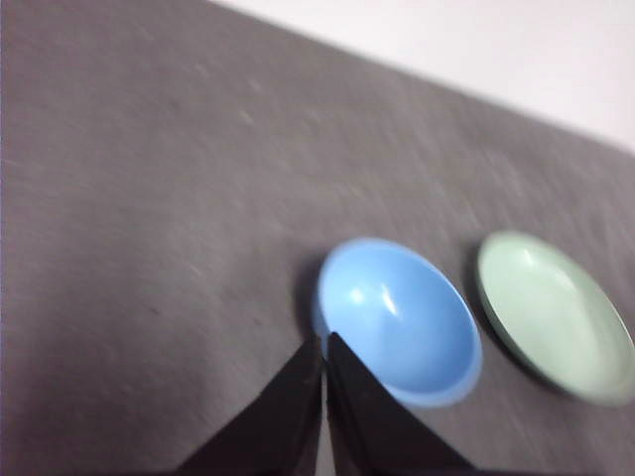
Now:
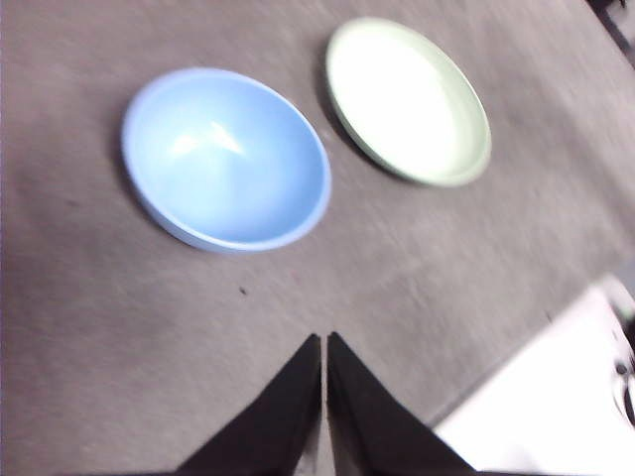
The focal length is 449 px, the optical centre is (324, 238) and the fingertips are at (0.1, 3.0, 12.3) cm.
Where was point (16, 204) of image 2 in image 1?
[218, 311]
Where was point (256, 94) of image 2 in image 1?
[423, 273]
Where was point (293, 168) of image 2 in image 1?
[443, 340]
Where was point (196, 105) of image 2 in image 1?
[373, 269]
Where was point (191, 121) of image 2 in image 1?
[366, 280]
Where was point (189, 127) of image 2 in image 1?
[362, 285]
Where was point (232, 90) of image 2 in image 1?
[404, 264]
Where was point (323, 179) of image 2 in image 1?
[473, 356]
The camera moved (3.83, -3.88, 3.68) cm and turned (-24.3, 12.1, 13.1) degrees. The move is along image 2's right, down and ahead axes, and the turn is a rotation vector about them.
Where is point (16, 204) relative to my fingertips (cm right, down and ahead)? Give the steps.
Match in image 1: (218, 311)
Lens distortion: small
Corrected for the turn = (218, 311) rotated by (24.3, -12.1, -13.1) degrees = (107, 153)
Shift in x = 107 − 16 = 91 px
Pixels from centre = 107 − 324 = -217 px
Depth = (focal length × move right − pixels from centre × move ahead) ÷ shift = (449 × 3.83 − (-217) × 3.68) ÷ 91 = (1719.67 − (-798.56)) ÷ 91 = 2518.23 ÷ 91 = 27.7 cm
Right of the camera = (x − centre x) × depth ÷ focal length = (16 − 324) × 27.7 ÷ 449 = -19.0 cm
Down from the camera = (y − centre y) × depth ÷ focal length = (204 − 238) × 27.7 ÷ 449 = -2.1 cm
Offset = (right, down, depth) − fingertips = (-19.0, -2.1, 27.7) − (0.1, 3.0, 12.3) = (-19.1, -5.1, 15.4) cm
Between the fingers? no
